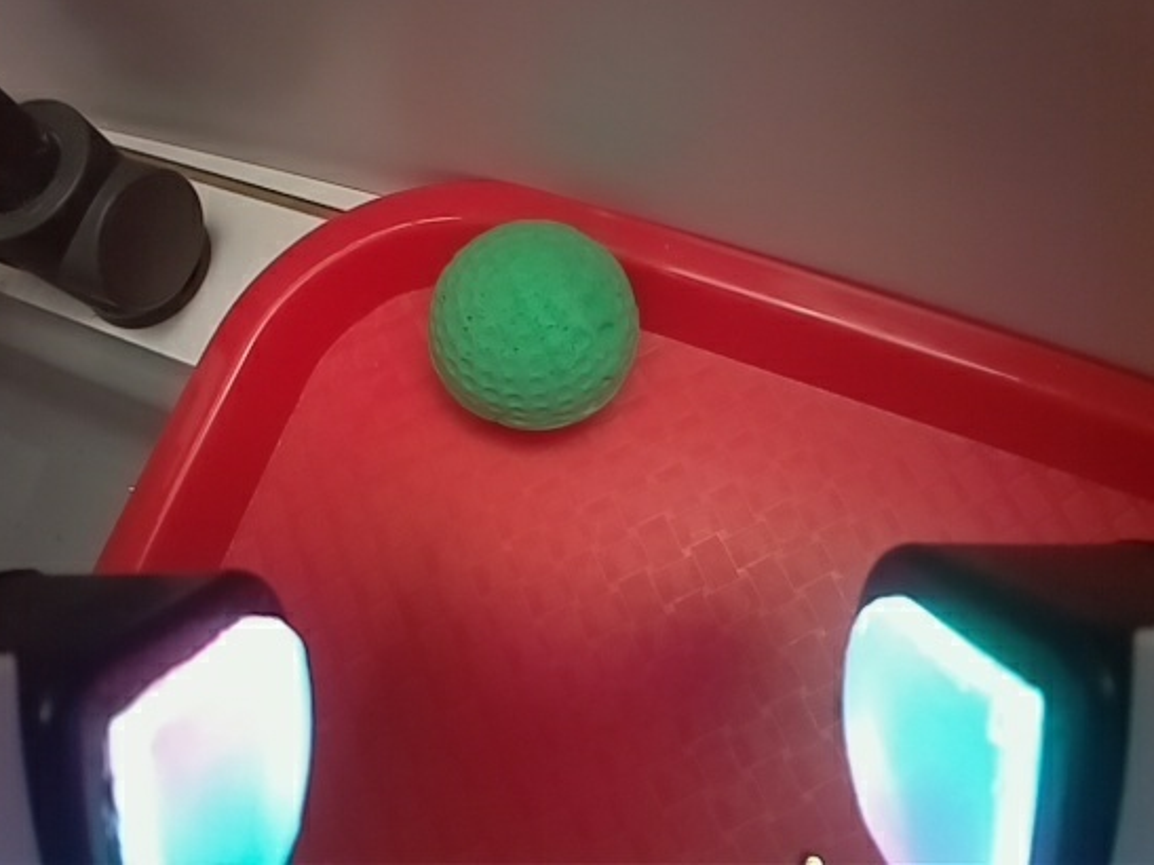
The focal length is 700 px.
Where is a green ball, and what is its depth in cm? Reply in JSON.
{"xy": [534, 328], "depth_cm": 12.8}
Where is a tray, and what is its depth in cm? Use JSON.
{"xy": [577, 631], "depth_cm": 14.2}
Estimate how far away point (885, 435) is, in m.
0.15
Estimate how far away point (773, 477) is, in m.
0.15
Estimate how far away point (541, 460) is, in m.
0.15
